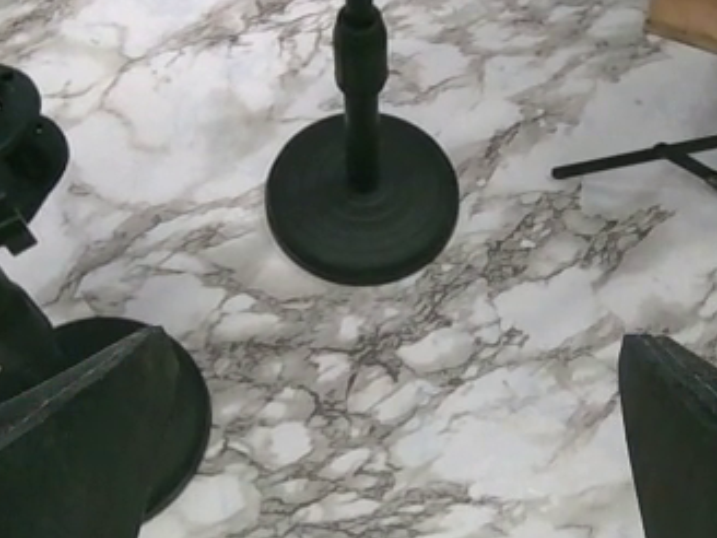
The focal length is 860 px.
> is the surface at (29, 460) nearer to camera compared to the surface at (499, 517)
yes
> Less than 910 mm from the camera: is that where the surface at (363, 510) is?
yes
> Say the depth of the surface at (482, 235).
about 487 mm
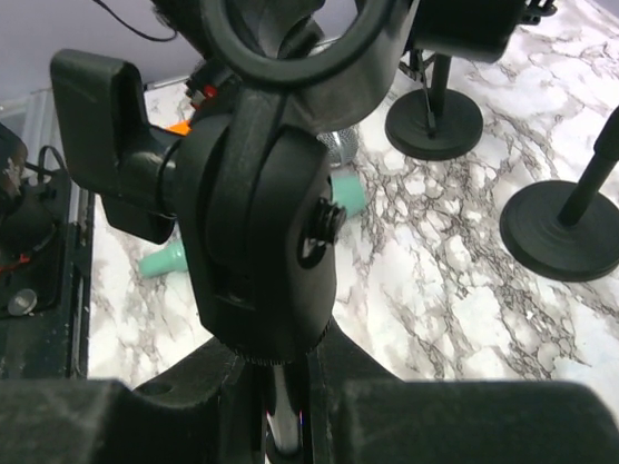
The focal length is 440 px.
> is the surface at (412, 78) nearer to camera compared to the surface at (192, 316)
no
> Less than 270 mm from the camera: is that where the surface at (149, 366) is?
no
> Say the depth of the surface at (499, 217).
about 438 mm
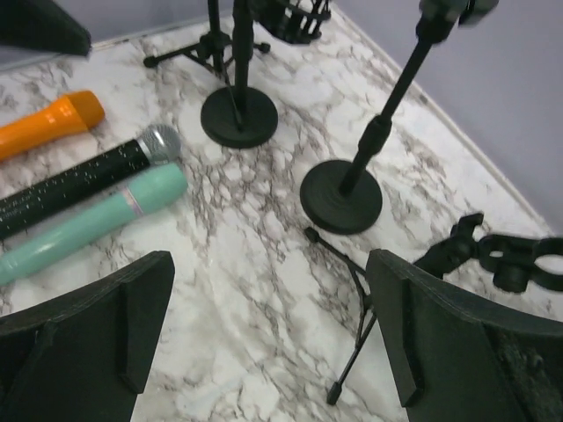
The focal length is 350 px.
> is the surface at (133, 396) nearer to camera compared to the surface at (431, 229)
yes
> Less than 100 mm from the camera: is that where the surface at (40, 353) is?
yes
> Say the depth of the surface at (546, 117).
about 447 mm
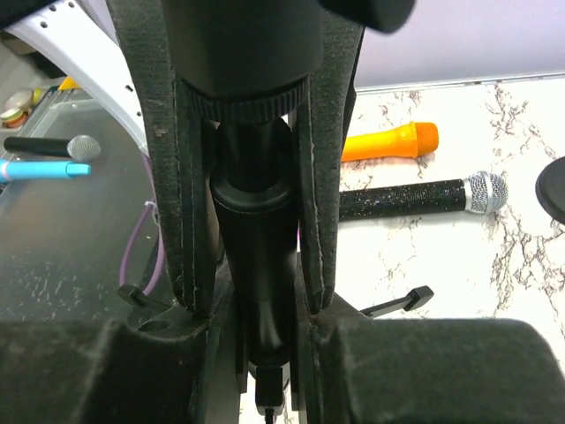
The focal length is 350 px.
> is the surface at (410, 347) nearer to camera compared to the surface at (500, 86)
yes
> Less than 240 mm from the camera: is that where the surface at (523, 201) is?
no
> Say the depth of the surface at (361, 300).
about 396 mm
